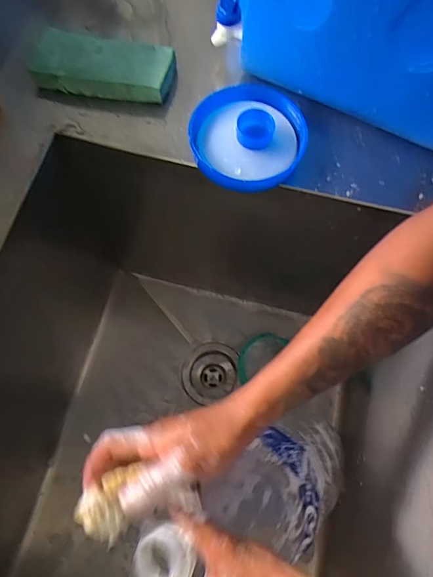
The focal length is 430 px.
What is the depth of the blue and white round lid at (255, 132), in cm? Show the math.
Edges: (188, 138), (308, 138)
True span ~ 13.0 cm
Span in pixels = 308 - 188 = 120 px
Distance from the camera = focal length * true span / span in pixels = 430 * 13.0 / 120 = 46.6 cm
